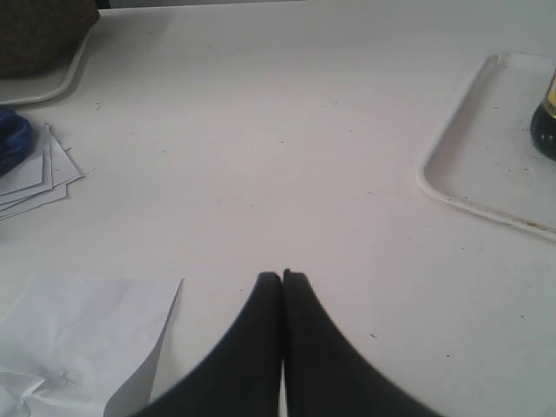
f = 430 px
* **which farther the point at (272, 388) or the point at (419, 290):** point at (419, 290)
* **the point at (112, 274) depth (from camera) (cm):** 29
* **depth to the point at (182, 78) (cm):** 50
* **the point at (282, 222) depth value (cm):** 32
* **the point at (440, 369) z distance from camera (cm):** 23
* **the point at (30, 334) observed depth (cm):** 26
